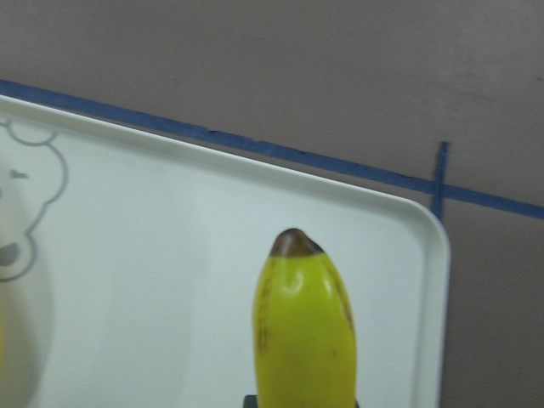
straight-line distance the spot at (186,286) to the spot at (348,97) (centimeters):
17.6
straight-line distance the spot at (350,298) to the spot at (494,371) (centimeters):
11.4
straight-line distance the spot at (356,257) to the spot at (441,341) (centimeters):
7.6
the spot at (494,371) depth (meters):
0.272
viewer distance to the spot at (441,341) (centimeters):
25.7
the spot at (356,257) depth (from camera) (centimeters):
26.9
